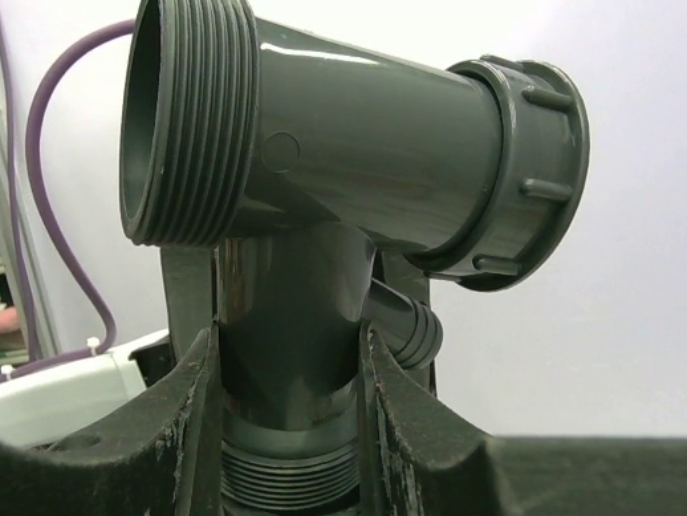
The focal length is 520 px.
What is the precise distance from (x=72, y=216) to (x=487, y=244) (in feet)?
2.084

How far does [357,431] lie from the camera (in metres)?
0.134

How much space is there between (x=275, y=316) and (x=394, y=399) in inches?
1.56

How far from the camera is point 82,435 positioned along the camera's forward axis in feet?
0.245

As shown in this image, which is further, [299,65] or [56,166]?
[56,166]

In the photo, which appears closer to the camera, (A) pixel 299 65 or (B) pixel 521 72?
(A) pixel 299 65

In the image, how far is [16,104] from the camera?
619 millimetres

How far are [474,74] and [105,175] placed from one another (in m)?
0.592

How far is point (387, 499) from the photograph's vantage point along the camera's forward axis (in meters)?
0.080

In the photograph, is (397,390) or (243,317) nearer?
(397,390)

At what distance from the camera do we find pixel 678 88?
60.5 centimetres

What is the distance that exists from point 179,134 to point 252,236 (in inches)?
1.20

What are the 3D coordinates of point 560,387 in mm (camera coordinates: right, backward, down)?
(273, -662, 164)

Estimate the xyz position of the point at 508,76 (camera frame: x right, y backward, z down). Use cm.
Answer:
(4.2, -13.6, -4.6)

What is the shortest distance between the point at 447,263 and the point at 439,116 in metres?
0.040

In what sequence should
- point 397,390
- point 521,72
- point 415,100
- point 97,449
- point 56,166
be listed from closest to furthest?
point 97,449
point 397,390
point 415,100
point 521,72
point 56,166

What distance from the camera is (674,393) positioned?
0.658 meters

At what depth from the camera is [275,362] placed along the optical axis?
124 mm

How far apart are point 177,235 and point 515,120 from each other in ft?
0.276

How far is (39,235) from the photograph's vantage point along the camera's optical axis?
0.646 meters

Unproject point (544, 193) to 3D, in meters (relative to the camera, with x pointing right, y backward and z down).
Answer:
(0.050, -0.132, -0.016)

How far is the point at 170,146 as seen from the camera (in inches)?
3.75

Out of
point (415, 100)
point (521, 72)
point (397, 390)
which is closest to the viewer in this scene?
point (397, 390)
